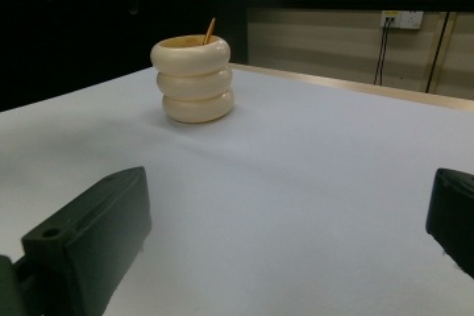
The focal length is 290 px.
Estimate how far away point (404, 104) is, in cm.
40.6
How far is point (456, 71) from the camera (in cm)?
127.9
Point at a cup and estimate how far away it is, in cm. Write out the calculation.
Location: (195, 75)
Opposite edges: (157, 82), (231, 75)
Apparent size = sqrt((231 - 157)^2 + (82 - 75)^2) = 74 px
Real size: about 9.7 cm
Depth = focal length * real size / apparent size = 290 * 9.7 / 74 = 38.0 cm
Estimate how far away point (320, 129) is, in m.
0.36
